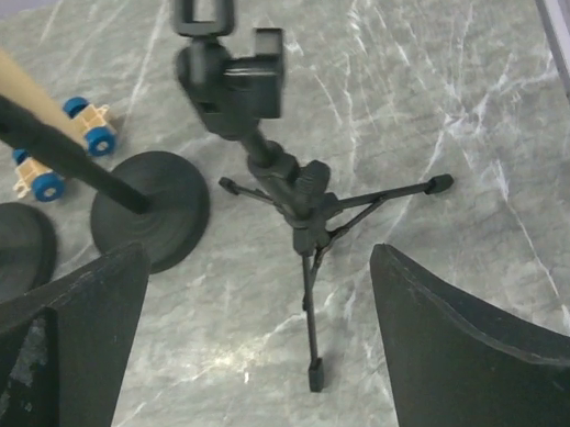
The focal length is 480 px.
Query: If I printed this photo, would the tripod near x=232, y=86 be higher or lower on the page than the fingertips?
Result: higher
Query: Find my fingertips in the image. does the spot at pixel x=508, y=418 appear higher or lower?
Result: lower
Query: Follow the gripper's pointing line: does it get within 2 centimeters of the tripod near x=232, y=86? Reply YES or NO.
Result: NO
